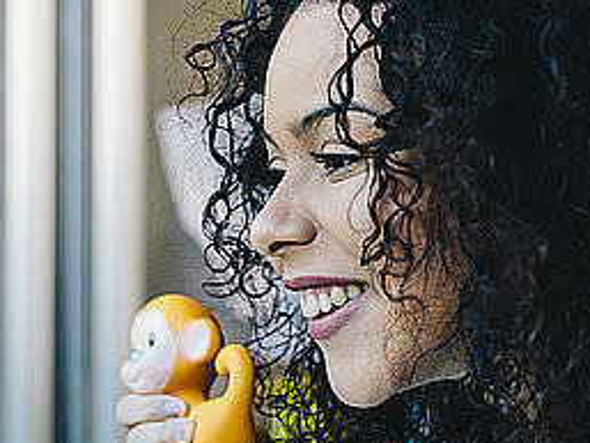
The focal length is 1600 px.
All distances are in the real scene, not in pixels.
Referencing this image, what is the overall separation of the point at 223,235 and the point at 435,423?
0.85 ft

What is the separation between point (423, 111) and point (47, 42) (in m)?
0.82

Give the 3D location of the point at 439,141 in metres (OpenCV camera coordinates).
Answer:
(0.08, -0.05, 0.92)

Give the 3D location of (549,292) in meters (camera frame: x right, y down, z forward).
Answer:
(0.15, 0.04, 0.93)

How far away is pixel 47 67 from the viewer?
5.47 feet

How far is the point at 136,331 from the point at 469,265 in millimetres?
363

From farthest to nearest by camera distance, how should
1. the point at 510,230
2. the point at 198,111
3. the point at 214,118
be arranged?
the point at 198,111 → the point at 214,118 → the point at 510,230

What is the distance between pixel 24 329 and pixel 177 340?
50cm

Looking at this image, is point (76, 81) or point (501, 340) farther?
point (76, 81)

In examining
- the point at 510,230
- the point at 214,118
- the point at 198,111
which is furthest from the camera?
the point at 198,111

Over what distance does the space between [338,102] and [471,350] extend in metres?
0.17

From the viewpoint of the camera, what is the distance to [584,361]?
93 cm

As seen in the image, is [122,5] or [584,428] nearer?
[584,428]

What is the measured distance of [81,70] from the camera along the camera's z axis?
5.55ft

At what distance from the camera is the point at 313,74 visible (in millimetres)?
966

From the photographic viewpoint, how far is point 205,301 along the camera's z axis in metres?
1.72

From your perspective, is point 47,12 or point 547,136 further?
point 47,12

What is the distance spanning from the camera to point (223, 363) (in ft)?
3.76

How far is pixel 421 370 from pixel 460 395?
0.15m

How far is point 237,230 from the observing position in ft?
4.09

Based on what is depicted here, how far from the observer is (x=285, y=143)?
3.23ft

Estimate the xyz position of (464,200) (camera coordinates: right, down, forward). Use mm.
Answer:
(96, -12, 918)

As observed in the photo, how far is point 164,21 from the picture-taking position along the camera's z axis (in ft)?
5.54
